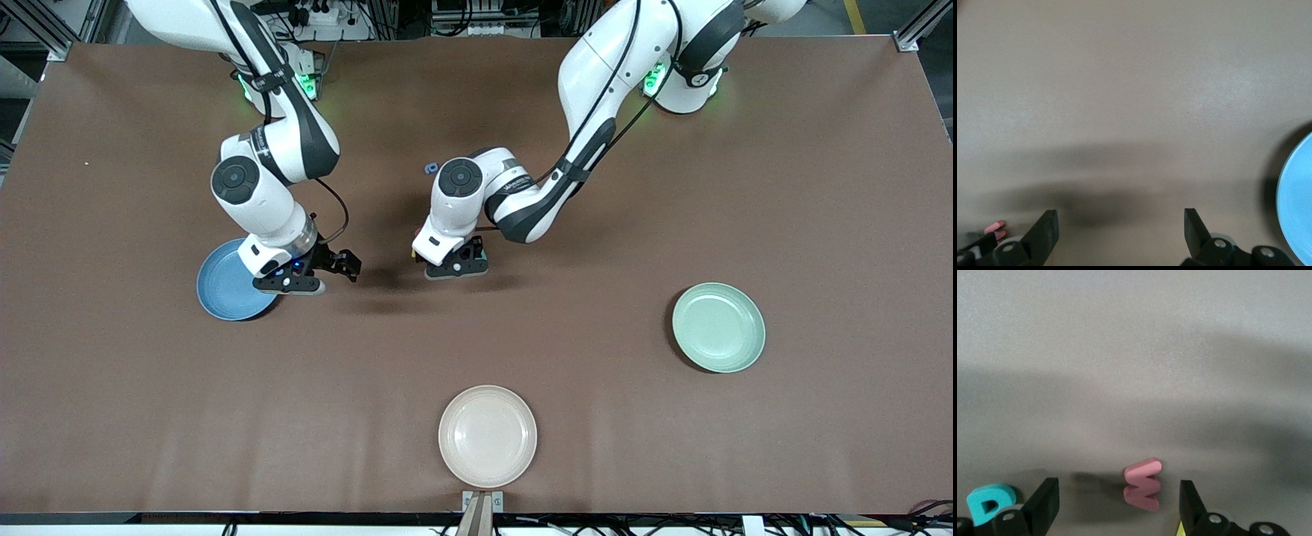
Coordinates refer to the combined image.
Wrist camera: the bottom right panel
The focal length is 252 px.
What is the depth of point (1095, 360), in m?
0.160
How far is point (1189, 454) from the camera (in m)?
0.177
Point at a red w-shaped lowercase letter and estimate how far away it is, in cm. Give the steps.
Location: (1144, 484)
Edge pixels: (1140, 508), (1143, 461)
Span in the image = √((1143 - 1140)² + (508 - 461)²) = 47 px
Real span ≈ 3.2 cm
Distance from the camera = focal length · real span / span in the image = 252 · 3.2 / 47 = 17.2 cm
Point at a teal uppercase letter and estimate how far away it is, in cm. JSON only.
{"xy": [989, 502], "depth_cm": 15.7}
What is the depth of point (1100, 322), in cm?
15.7
